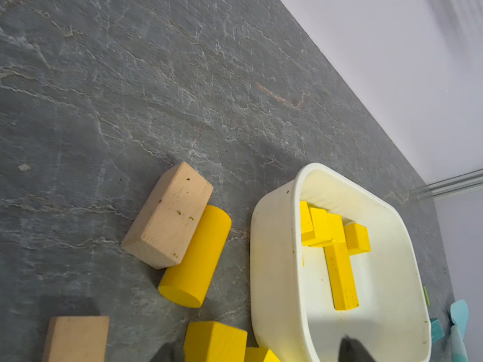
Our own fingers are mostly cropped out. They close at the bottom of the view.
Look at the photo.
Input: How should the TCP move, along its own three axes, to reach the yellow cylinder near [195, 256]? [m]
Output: 0.038 metres left / 0.031 metres down / 0.088 metres forward
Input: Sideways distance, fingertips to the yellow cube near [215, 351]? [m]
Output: 0.024 metres left
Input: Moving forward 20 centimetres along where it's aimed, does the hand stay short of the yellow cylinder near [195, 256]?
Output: no
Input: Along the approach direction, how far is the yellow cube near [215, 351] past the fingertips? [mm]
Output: 55 millimetres
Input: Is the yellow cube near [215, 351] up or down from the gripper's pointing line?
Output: down
